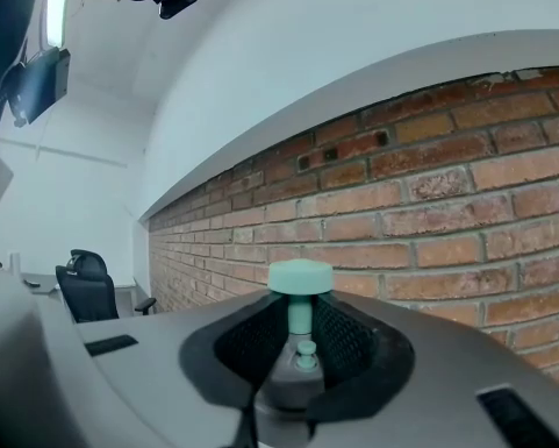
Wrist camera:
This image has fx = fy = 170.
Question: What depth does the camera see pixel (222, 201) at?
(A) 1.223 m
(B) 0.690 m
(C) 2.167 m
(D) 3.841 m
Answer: B

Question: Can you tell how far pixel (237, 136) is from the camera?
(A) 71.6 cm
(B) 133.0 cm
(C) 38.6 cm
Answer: C

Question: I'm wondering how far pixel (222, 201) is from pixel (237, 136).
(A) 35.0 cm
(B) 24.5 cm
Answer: A

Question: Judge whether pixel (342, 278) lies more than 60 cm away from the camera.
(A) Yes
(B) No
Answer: B

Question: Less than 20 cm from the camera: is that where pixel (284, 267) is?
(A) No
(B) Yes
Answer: B

